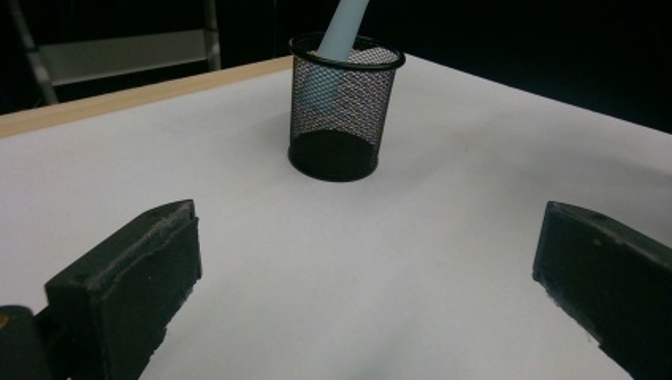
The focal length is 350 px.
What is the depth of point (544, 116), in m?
0.476
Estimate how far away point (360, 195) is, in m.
0.283
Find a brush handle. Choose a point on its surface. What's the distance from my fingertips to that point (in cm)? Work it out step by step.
Where the fingertips would meet: at (365, 212), depth: about 11.4 cm
Brush handle: at (333, 48), depth: about 27.8 cm
Forward = object depth - fingertip depth = 27.8 - 11.4 = 16.4 cm
Right of the fingertips: about -1.2 cm
Down from the fingertips: about -12.2 cm
Total distance = sqrt(forward^2 + right^2 + down^2) = sqrt(16.4^2 + (-1.2)^2 + (-12.2)^2) = 20.5 cm
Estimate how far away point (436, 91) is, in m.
0.507
